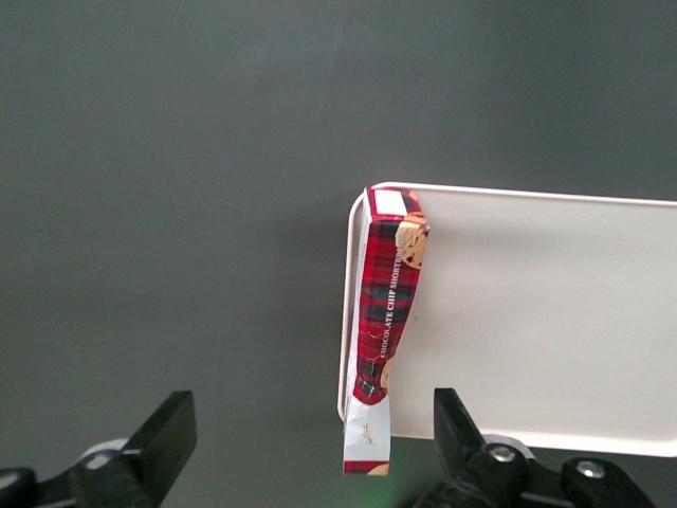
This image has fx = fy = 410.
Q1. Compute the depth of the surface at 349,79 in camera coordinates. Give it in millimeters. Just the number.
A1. 311

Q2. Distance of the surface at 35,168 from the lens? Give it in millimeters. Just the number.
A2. 347

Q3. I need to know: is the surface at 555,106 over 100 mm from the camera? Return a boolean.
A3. true

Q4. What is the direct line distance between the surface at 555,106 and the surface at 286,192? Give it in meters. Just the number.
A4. 0.221

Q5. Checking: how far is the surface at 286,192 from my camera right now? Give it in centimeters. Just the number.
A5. 34.4

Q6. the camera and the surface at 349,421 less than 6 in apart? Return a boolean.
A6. false

